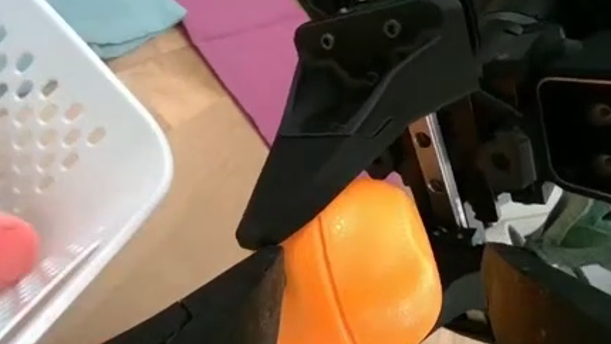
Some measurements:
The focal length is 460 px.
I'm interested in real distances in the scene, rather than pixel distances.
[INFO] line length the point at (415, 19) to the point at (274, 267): 77 millimeters
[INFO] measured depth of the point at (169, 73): 332 millimeters
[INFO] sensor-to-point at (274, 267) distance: 102 millimeters
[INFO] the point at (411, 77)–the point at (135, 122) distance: 99 millimeters
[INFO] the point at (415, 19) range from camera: 126 millimeters
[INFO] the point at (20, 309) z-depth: 127 millimeters
